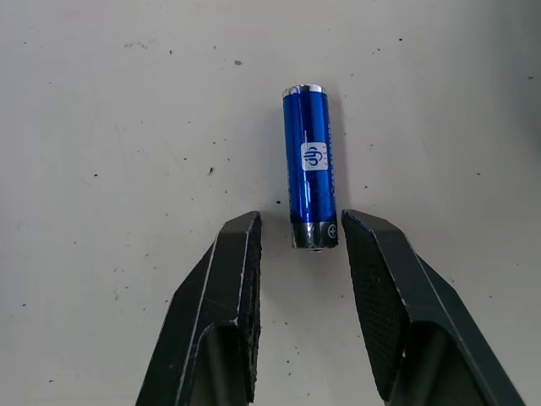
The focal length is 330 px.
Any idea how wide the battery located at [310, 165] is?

0.5 in

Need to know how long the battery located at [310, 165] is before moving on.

around 1.9 in

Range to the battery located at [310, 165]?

3.8 in, roughly.

